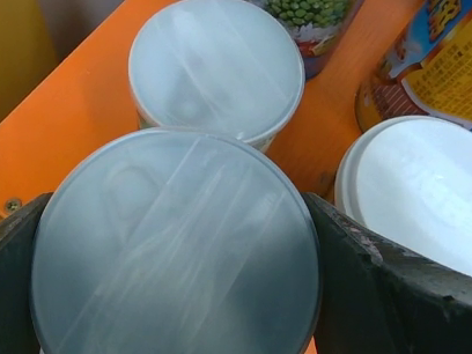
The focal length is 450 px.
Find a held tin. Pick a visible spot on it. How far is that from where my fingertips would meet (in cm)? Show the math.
Where the fingertips would meet: pixel (179, 198), depth ≈ 14.9 cm
Held tin: pixel (168, 268), depth ≈ 11.2 cm
Forward = object depth - fingertip depth = 11.2 - 14.9 = -3.7 cm
Right of the fingertips ≈ -0.2 cm
Down from the fingertips ≈ 1.3 cm
Straight-line distance = √(forward² + right² + down²) = √((-3.7)² + (-0.2)² + 1.3²) = 3.9 cm
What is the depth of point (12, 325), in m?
0.100
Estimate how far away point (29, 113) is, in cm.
23.5
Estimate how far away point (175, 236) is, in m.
0.114
